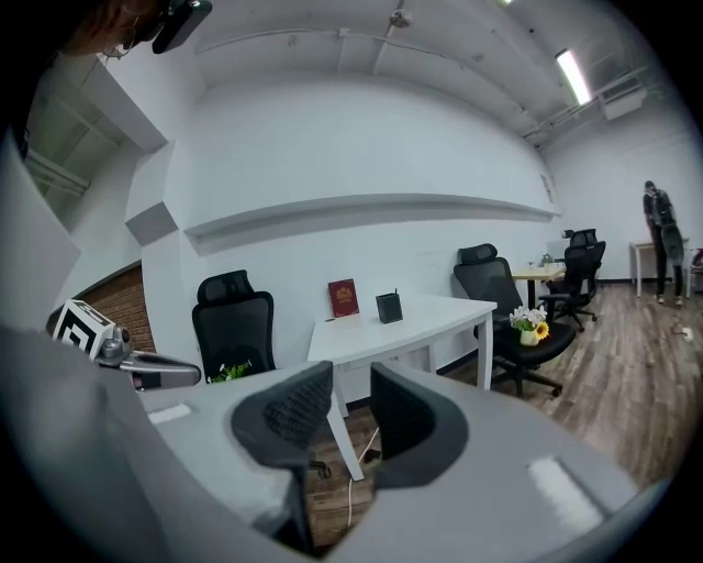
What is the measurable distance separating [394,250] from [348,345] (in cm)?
83.3

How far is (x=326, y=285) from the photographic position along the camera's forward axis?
3.499 feet

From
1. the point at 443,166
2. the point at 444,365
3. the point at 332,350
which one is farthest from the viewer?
the point at 444,365

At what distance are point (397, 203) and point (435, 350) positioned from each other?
1.214 metres

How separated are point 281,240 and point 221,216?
40.1cm

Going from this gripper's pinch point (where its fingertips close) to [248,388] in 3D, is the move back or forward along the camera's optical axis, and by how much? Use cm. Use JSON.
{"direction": "back", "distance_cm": 4.8}

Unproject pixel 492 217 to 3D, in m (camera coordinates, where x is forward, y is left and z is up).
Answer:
(1.447, -1.542, 0.687)

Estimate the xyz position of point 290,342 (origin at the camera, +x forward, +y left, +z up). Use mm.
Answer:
(1007, 406, -412)

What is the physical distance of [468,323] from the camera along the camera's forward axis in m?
0.574

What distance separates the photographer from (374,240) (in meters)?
1.142

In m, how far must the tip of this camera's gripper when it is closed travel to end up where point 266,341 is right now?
0.870

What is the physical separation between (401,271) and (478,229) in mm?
1009

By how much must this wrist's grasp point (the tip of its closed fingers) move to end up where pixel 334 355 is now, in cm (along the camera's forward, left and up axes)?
(37.4, 4.9, -18.1)

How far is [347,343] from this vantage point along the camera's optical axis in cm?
56.6

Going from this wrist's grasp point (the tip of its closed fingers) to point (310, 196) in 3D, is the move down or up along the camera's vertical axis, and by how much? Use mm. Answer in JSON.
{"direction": "up", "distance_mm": 542}

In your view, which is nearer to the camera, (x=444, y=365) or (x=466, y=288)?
(x=466, y=288)

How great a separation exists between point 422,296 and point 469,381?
85.4cm

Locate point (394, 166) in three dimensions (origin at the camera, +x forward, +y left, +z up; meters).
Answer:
(1.027, -0.298, 0.801)

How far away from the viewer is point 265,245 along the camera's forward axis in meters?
0.991

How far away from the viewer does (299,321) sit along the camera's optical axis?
1.023 meters

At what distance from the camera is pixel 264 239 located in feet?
3.251

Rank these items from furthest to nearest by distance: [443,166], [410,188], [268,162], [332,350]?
[443,166] → [410,188] → [268,162] → [332,350]

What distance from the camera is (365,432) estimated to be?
2.736 feet

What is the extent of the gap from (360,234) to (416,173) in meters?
0.639

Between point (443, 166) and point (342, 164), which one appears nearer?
point (342, 164)

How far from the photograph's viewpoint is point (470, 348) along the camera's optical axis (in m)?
1.323

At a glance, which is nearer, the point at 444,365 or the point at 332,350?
the point at 332,350
